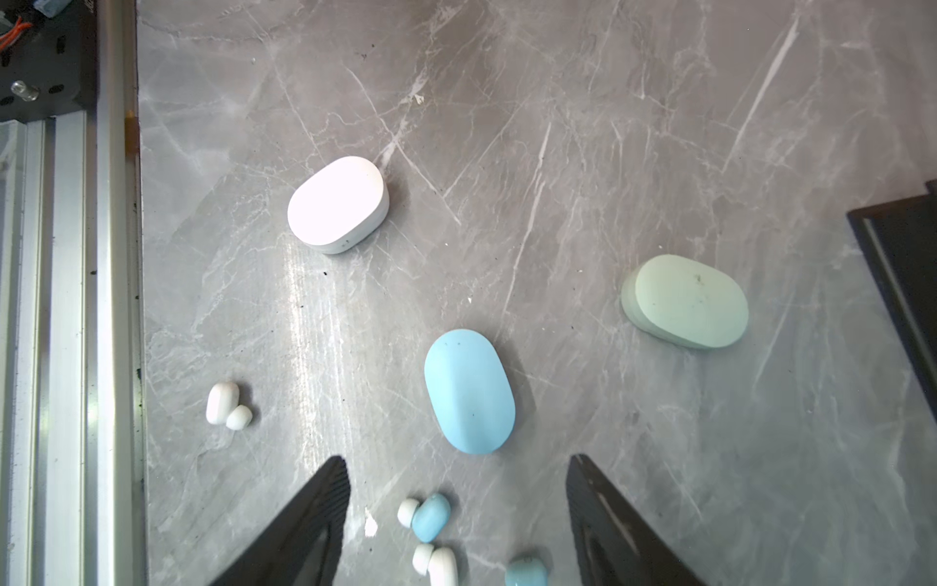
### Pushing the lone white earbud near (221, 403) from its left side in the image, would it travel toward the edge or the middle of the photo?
the middle

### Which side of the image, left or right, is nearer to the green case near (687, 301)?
right

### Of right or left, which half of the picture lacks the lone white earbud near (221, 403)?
right

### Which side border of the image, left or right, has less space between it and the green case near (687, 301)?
right

